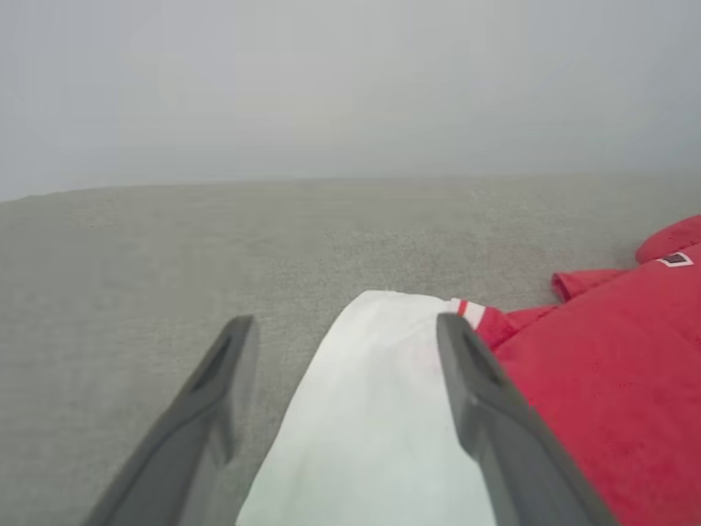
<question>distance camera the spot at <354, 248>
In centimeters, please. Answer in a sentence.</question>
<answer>The estimated depth of the spot at <354, 248> from the camera is 32.4 centimeters.</answer>
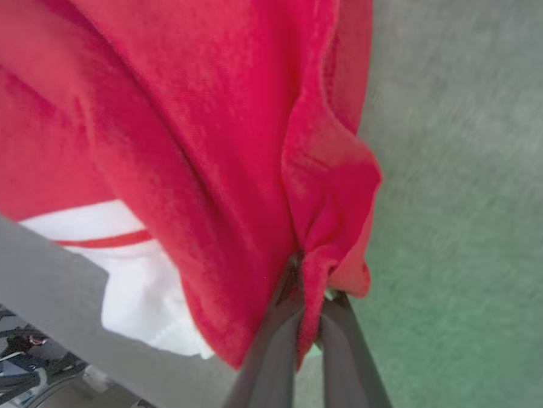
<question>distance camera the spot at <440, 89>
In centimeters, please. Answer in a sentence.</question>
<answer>The estimated depth of the spot at <440, 89> from the camera is 8.8 centimeters.</answer>
